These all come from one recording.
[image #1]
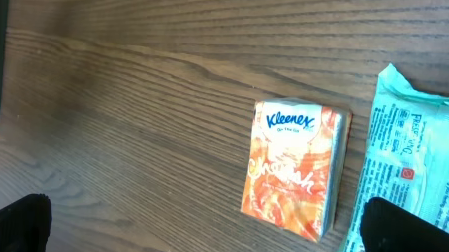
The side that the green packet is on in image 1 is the right.
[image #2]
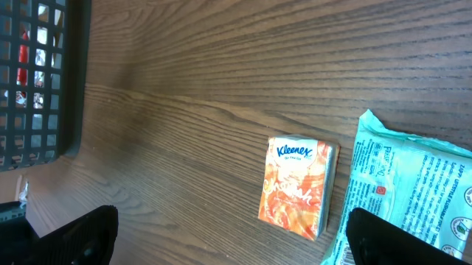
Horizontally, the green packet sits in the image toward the right.
